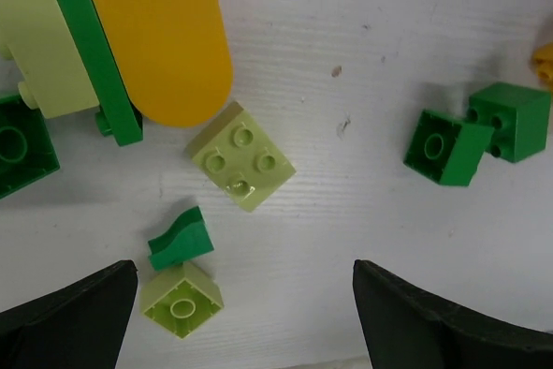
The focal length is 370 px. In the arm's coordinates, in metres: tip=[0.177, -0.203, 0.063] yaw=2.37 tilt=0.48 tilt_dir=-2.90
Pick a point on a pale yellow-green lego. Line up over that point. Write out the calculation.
Pale yellow-green lego: pixel (32, 36)
Spot straight below the gripper: (218, 214)
Gap right in the picture ≈ -0.060 m
Gap up in the picture ≈ 0.085 m
Picture right, in the arm's axes = (cos(yaw), sin(yaw)) = (cos(2.37), sin(2.37)) = (-0.717, 0.697)
Picture up, in the arm's axes = (-sin(yaw), cos(yaw)) = (-0.697, -0.717)
Move = gap right × picture right + gap up × picture up = -0.060 × (-0.717, 0.697) + 0.085 × (-0.697, -0.717) = (-0.016, -0.103) m
Target = tip + move = (0.177, -0.203) + (-0.016, -0.103) = (0.161, -0.306) m
Length of the move = √((-0.016)² + (-0.103)²) = 0.104 m
Lined up before moving (within 0.02 m)? 0.104 ≥ 0.02, so no
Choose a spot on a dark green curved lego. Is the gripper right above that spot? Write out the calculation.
Dark green curved lego: pixel (185, 242)
Spot straight below the gripper: (218, 214)
Gap right in the picture ≈ -0.019 m
Gap up in the picture ≈ -0.006 m
Picture right, in the arm's axes = (cos(yaw), sin(yaw)) = (cos(2.37), sin(2.37)) = (-0.717, 0.697)
Picture up, in the arm's axes = (-sin(yaw), cos(yaw)) = (-0.697, -0.717)
Move = gap right × picture right + gap up × picture up = -0.019 × (-0.717, 0.697) + (-0.006) × (-0.697, -0.717) = (0.018, -0.009) m
Target = tip + move = (0.177, -0.203) + (0.018, -0.009) = (0.195, -0.212) m
Length of the move = √(0.018² + (-0.009)²) = 0.02012 m
Lined up (within 0.02 m)? 0.02012 ≥ 0.02, so no
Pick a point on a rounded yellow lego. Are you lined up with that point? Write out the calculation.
Rounded yellow lego: pixel (169, 46)
Spot straight below the gripper: (218, 214)
Gap right in the picture ≈ -0.019 m
Gap up in the picture ≈ 0.082 m
Picture right, in the arm's axes = (cos(yaw), sin(yaw)) = (cos(2.37), sin(2.37)) = (-0.717, 0.697)
Picture up, in the arm's axes = (-sin(yaw), cos(yaw)) = (-0.697, -0.717)
Move = gap right × picture right + gap up × picture up = -0.019 × (-0.717, 0.697) + 0.082 × (-0.697, -0.717) = (-0.044, -0.072) m
Target = tip + move = (0.177, -0.203) + (-0.044, -0.072) = (0.133, -0.275) m
Length of the move = √((-0.044)² + (-0.072)²) = 0.084 m
Lined up (within 0.02 m)? 0.084 ≥ 0.02, so no
